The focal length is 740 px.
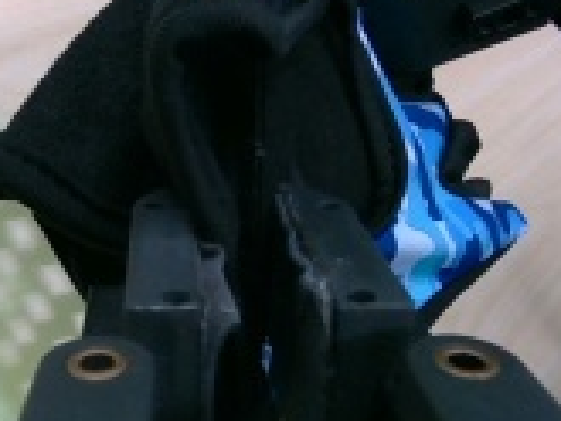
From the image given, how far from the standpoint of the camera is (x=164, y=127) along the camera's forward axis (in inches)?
3.70

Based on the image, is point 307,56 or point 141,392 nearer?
point 141,392

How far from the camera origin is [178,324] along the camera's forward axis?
74mm

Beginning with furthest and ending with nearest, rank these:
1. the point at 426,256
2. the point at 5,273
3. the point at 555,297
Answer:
the point at 555,297
the point at 5,273
the point at 426,256

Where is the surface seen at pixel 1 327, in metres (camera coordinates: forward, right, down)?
(0.208, -0.082, 0.034)

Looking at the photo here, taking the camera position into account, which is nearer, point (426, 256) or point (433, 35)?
point (426, 256)

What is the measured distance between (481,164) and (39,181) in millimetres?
350

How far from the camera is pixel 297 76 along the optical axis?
112mm

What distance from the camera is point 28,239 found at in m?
0.182

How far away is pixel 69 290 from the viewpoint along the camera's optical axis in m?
0.179

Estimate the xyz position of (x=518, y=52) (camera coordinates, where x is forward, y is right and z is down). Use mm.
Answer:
(517, 156, -106)

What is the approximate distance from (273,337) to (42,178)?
0.042 meters

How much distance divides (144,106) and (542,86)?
0.455m

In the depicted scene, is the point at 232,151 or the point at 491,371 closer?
the point at 491,371

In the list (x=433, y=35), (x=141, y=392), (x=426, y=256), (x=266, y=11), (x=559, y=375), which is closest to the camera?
(x=141, y=392)

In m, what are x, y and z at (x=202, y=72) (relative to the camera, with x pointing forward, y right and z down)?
(0.097, -0.011, -0.018)

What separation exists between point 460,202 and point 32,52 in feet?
0.715

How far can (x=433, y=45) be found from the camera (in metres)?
0.163

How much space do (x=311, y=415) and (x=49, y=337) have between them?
0.433ft

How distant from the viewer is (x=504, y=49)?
510 mm

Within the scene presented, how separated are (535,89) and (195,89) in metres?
0.444

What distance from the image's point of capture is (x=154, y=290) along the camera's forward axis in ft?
0.252

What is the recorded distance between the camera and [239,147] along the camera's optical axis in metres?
0.100
